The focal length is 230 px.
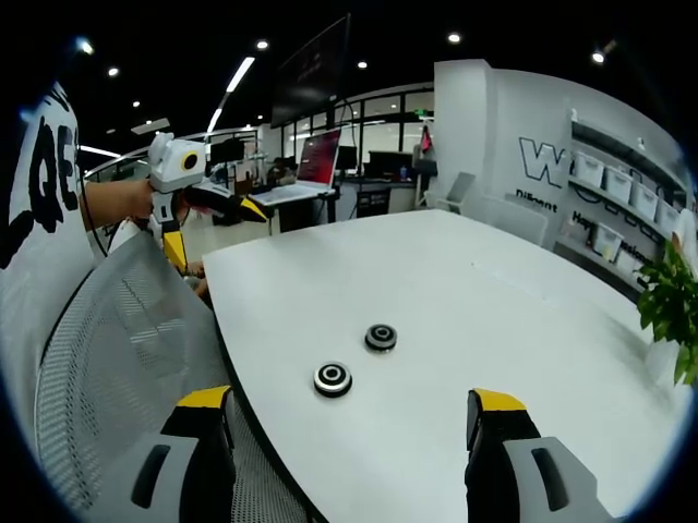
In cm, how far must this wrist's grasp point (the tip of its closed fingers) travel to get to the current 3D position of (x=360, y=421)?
12.3

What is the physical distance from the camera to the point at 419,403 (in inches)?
8.92

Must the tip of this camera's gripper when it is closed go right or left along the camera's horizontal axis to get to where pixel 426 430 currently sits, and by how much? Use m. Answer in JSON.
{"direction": "right", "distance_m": 0.076}

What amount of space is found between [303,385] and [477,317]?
312 mm

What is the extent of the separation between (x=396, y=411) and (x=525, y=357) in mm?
235

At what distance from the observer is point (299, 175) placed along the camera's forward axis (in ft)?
3.231

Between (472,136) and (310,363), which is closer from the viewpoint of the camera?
(310,363)

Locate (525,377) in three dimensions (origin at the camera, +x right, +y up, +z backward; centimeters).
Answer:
(25.3, -14.7, -24.1)

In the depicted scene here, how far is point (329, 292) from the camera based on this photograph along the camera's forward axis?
1.382ft

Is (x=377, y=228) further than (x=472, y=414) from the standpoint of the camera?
Yes

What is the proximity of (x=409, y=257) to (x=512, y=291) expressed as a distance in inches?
10.91

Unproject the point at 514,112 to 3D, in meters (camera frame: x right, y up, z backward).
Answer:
(1.657, 1.670, -1.441)

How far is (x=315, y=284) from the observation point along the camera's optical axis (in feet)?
1.454

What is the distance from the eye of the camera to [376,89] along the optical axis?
291.1 cm

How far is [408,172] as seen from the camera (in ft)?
8.299

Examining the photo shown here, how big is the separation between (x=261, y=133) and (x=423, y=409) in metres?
5.775

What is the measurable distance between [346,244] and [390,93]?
383.3 centimetres

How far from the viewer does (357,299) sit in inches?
15.97

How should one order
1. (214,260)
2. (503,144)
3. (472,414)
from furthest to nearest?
(503,144) → (214,260) → (472,414)

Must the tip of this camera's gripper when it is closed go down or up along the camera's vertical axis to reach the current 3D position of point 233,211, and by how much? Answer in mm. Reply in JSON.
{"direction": "up", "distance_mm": 154}

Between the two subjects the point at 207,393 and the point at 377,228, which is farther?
the point at 377,228

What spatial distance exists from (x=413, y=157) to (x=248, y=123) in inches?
164.04

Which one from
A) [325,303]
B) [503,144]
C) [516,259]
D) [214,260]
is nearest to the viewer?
[325,303]

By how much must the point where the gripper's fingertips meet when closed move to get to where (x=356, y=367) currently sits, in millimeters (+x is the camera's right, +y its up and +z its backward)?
(2, -53, -148)

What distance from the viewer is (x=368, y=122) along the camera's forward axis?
3723 mm

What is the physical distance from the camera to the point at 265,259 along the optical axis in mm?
534

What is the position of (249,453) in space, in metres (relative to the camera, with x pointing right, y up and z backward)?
(-0.106, -0.185, -0.169)
